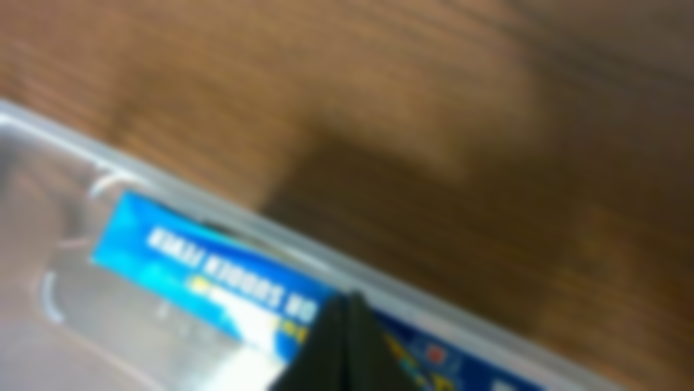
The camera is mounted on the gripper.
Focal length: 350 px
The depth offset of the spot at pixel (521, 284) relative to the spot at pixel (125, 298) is -3.0 cm.
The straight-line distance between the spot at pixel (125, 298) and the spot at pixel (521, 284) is 23.3 cm.
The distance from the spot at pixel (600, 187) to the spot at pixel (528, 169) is 3.8 cm.
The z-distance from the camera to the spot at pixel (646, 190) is 18.5 cm.
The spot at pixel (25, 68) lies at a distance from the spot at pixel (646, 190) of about 40.7 cm.
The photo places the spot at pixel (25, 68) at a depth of 25.3 cm.
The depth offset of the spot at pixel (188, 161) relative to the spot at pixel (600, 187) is 3.6 cm.
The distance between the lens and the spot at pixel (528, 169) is 19.5 cm.
